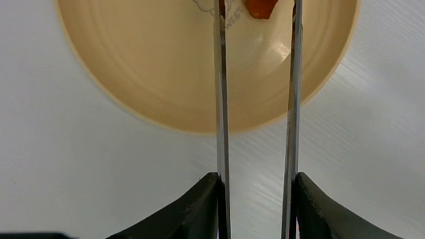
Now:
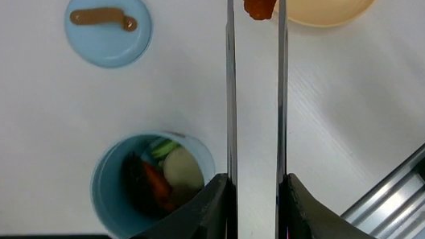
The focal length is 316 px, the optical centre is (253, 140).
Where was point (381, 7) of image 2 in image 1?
[363, 32]
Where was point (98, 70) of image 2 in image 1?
out of view
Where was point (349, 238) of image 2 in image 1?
on the gripper
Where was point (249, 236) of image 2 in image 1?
out of view
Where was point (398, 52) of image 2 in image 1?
[414, 104]
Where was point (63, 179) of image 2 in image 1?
out of view
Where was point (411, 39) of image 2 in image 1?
out of view
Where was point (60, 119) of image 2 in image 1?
out of view
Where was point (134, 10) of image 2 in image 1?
out of view
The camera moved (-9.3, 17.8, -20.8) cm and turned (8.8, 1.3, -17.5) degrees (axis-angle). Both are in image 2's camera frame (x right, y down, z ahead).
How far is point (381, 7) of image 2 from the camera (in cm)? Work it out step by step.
Match in image 1: (363, 32)
Lens distortion: small
Without the rotation = (363, 32) rotated by (-8.8, -1.3, 17.5) degrees = (371, 119)
Shift in y = 119 - 7 = 112 px
Pixels from centre = 119 - 140 = -21 px
Depth = (focal length * move down - pixels from centre * move ahead) / shift = (316 * 17.8 - (-21) * (-20.8)) / 112 = (5624.8 - 436.8) / 112 = 5188 / 112 = 46.3 cm
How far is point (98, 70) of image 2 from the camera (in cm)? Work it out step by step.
Match in image 1: out of view, so can't triangulate
Estimated depth ≈ 42.6 cm
